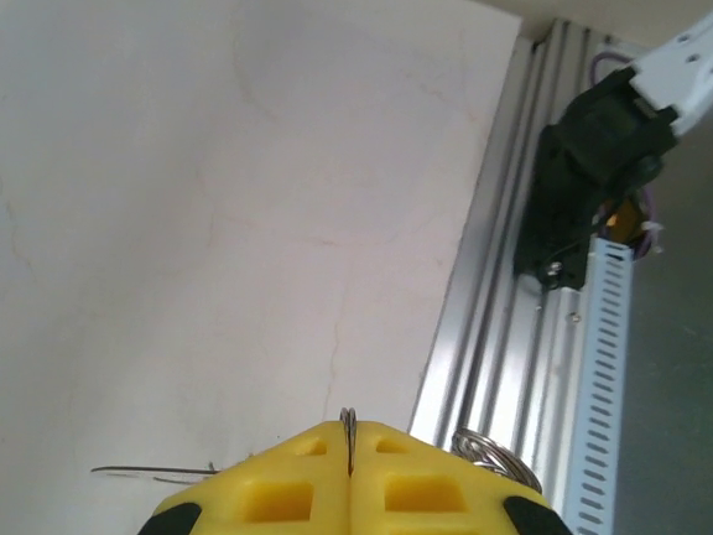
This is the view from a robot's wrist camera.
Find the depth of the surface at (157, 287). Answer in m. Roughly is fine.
approximately 0.41 meters

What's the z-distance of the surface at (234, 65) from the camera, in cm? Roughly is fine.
approximately 54 centimeters

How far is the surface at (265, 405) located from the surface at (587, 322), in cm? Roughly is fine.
approximately 31 centimeters

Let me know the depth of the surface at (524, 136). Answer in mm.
approximately 565 millimeters

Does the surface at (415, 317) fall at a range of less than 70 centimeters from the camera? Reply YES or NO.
YES

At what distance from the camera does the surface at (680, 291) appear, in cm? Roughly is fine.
approximately 50 centimeters

